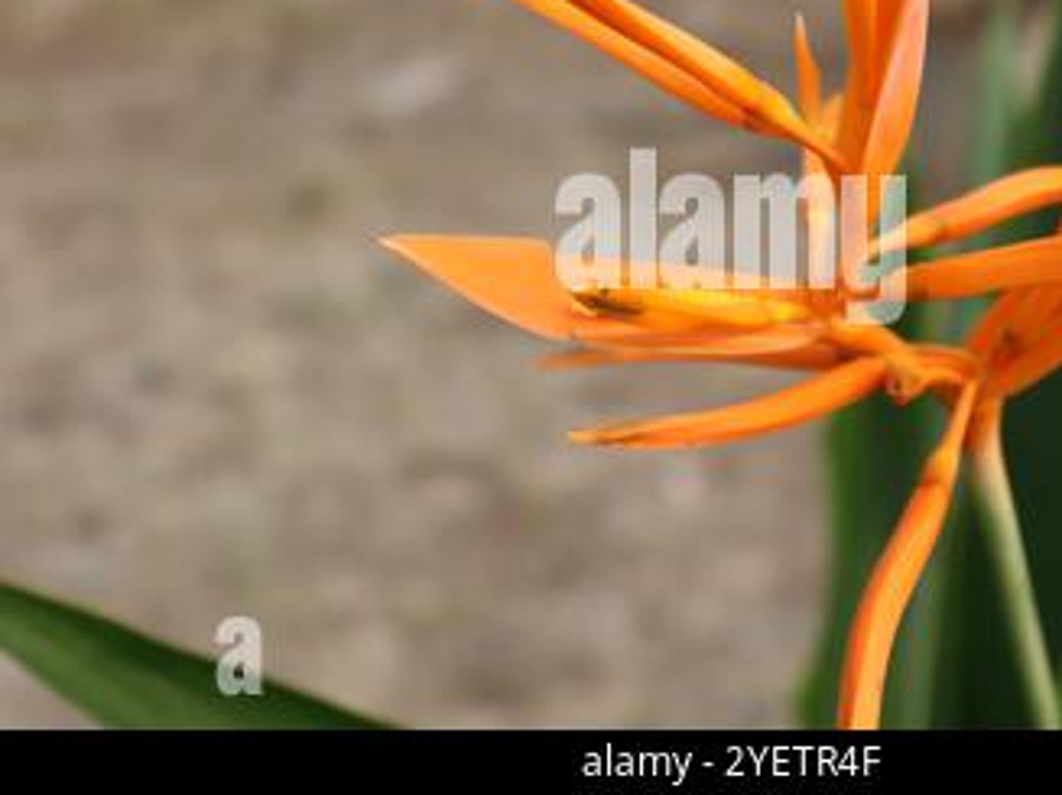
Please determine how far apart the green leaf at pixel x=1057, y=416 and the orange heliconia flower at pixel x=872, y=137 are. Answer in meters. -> about 0.301 meters
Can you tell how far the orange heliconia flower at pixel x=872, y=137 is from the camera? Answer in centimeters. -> about 46.4 centimeters
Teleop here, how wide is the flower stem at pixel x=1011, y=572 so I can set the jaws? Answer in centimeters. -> about 0.5 centimeters
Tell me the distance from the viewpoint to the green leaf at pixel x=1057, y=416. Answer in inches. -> about 29.7 inches
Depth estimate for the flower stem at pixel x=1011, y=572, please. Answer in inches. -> about 19.5 inches
